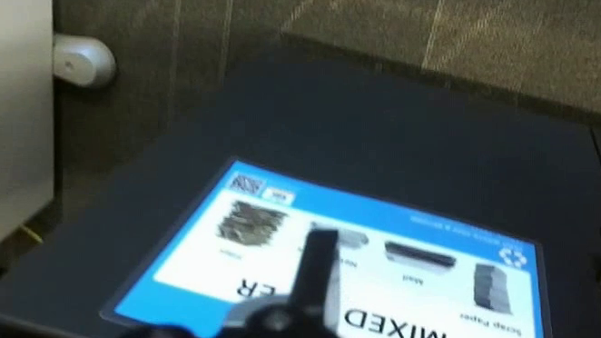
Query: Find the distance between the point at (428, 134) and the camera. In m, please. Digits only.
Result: 0.758
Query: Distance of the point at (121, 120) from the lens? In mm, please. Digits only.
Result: 1117
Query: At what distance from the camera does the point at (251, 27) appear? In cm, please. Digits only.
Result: 97.5
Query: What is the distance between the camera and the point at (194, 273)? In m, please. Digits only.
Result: 0.481
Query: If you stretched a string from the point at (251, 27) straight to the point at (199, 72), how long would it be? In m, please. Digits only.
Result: 0.117
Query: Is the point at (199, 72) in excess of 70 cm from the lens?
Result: yes
